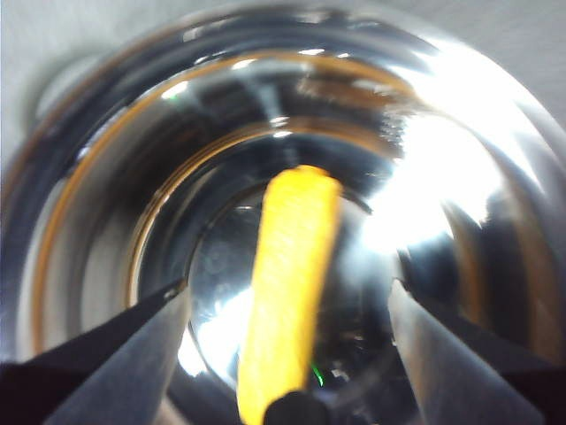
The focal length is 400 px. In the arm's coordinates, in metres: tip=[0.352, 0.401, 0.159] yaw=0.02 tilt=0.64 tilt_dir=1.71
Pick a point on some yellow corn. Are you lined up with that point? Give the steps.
Yellow corn: at (291, 266)
Going straight down, the gripper lands at: (300, 297)
Offset right in the picture: about -0.005 m
Offset up in the picture: about 0.015 m
Picture right, in the arm's axes = (cos(yaw), sin(yaw)) = (cos(0.02), sin(0.02)) = (1.000, 0.020)
Picture up, in the arm's axes = (-sin(yaw), cos(yaw)) = (-0.020, 1.000)
Move = offset right * picture right + offset up * picture up = -0.005 * (1.000, 0.020) + 0.015 * (-0.020, 1.000) = (-0.005, 0.015) m
Goal = tip + move = (0.352, 0.401) + (-0.005, 0.015) = (0.347, 0.416) m
Distance to move = sqrt((-0.005)^2 + 0.015^2) = 0.016 m
Lined up (within 0.02 m)? 0.016 < 0.02, so yes
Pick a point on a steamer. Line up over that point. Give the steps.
Steamer: at (105, 177)
Going straight down, the gripper lands at: (300, 297)
Offset right in the picture: about -0.094 m
Offset up in the picture: about 0.056 m
Picture right, in the arm's axes = (cos(yaw), sin(yaw)) = (cos(0.02), sin(0.02)) = (1.000, 0.020)
Picture up, in the arm's axes = (-sin(yaw), cos(yaw)) = (-0.020, 1.000)
Move = offset right * picture right + offset up * picture up = -0.094 * (1.000, 0.020) + 0.056 * (-0.020, 1.000) = (-0.095, 0.054) m
Goal = tip + move = (0.352, 0.401) + (-0.095, 0.054) = (0.257, 0.455) m
Distance to move = sqrt((-0.095)^2 + 0.054^2) = 0.109 m
Lined up already (within 0.02 m)? 0.109 >= 0.02, so no
